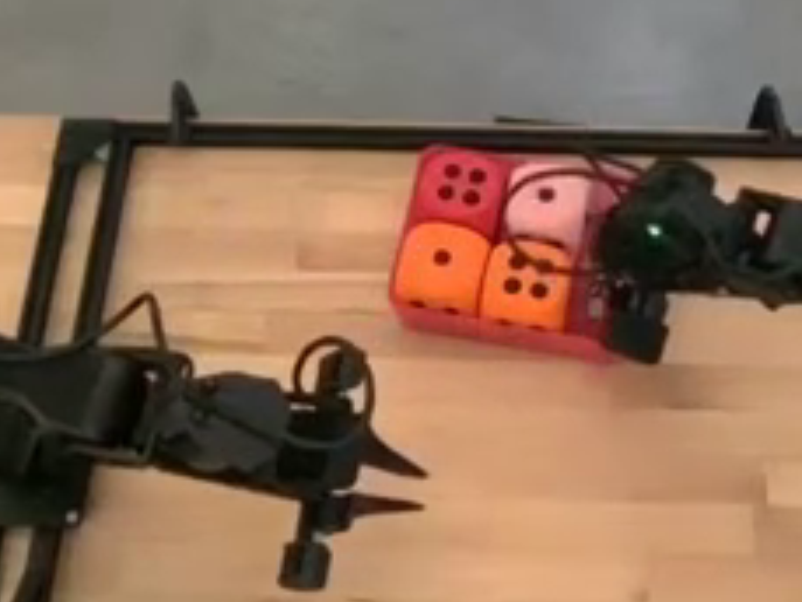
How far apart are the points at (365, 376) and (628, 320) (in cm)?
26.7
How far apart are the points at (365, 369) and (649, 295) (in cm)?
29.5
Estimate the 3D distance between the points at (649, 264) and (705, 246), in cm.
8.4
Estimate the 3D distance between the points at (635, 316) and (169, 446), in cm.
43.0
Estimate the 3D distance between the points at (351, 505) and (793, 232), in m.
0.388
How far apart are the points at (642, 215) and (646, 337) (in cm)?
16.0
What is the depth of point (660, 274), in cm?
95.4
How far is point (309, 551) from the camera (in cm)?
78.3
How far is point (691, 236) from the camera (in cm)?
87.8
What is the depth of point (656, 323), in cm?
100.0
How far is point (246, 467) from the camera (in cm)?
78.3
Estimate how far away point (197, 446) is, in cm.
69.7
